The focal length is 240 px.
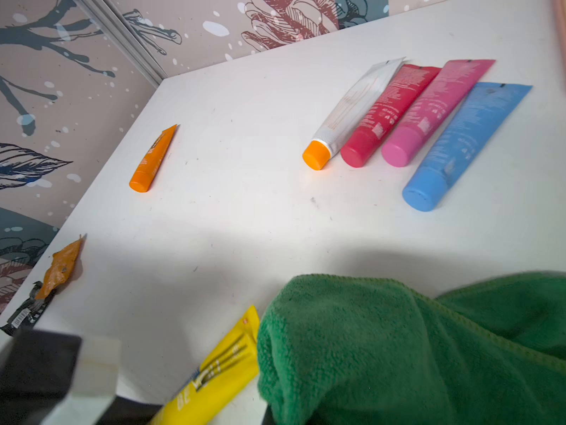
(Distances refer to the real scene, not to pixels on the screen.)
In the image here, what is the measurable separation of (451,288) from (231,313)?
0.628ft

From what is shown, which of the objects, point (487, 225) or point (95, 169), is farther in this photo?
point (95, 169)

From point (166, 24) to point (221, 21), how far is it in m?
0.15

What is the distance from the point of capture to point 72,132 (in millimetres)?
566

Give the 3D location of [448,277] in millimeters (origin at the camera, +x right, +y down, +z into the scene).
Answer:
(124, 45, 175)

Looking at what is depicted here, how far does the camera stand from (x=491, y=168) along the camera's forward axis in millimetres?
195

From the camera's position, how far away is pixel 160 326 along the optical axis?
270 millimetres

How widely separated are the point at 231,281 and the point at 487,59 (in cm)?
34.6

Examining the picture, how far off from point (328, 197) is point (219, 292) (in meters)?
0.15

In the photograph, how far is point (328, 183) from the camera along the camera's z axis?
0.845ft

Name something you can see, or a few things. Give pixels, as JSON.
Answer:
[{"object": "bunched green cloth", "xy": [426, 350]}]

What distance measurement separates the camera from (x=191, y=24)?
20.93 inches

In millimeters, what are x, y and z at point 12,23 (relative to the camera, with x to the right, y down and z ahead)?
(-518, -337, 464)

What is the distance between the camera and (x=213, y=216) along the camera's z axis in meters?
0.31

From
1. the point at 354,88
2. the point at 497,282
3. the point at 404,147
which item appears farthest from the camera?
the point at 354,88

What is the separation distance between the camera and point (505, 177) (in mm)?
188

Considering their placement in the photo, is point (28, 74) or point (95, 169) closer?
point (28, 74)

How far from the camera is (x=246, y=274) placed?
0.25 metres
